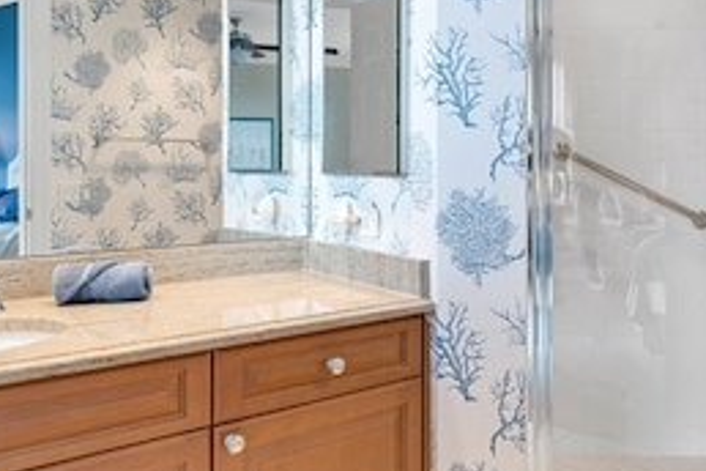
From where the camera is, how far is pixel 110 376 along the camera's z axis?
1.40 m

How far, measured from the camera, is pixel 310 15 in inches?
83.9

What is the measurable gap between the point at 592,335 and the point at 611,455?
37 centimetres

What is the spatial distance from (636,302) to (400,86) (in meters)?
1.08

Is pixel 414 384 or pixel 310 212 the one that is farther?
pixel 310 212

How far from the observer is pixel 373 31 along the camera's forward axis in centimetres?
190

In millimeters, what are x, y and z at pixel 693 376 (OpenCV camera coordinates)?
(1086, 448, 2233)

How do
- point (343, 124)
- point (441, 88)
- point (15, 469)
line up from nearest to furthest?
point (15, 469) < point (441, 88) < point (343, 124)

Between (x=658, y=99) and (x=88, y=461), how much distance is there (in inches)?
63.8

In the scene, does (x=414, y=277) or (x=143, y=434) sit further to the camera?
(x=414, y=277)

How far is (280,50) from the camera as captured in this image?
2181 millimetres

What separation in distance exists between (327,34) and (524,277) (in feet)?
2.94

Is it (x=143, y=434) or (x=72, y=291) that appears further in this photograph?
(x=72, y=291)

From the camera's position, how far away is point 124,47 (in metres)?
2.03

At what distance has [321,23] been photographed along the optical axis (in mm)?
2094

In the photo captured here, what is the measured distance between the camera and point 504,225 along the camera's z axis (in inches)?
66.5

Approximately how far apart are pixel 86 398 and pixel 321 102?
105cm

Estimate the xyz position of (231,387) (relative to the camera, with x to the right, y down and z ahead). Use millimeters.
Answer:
(-214, 284, 1515)

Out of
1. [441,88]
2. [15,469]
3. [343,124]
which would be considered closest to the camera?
[15,469]

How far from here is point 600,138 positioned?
1.98m

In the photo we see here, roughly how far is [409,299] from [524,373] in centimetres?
32

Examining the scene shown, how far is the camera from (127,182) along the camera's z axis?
6.73ft

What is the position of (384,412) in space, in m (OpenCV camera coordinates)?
(0.09, 0.39, 1.71)
